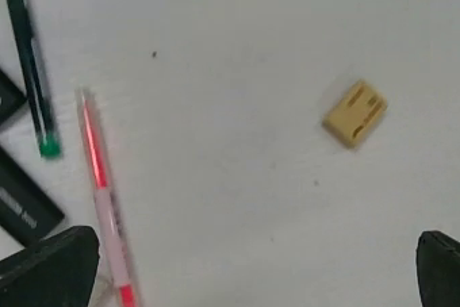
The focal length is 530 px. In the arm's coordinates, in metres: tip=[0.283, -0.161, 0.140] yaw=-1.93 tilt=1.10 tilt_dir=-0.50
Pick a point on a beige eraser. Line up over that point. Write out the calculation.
Beige eraser: at (357, 112)
Going straight down, the gripper lands at: (200, 258)
Error right in the image ≈ 0.081 m
Error up in the image ≈ 0.078 m
Image right, in the arm's axes = (cos(yaw), sin(yaw)) = (cos(-1.93), sin(-1.93)) = (-0.352, -0.936)
Image up, in the arm's axes = (-sin(yaw), cos(yaw)) = (0.936, -0.352)
Move = error right × image right + error up × image up = 0.081 × (-0.352, -0.936) + 0.078 × (0.936, -0.352) = (0.044, -0.103) m
Target = tip + move = (0.283, -0.161) + (0.044, -0.103) = (0.327, -0.264) m
Distance to move = √(0.044² + (-0.103)²) = 0.112 m
Lined up already (within 0.02 m)? 0.112 ≥ 0.02, so no
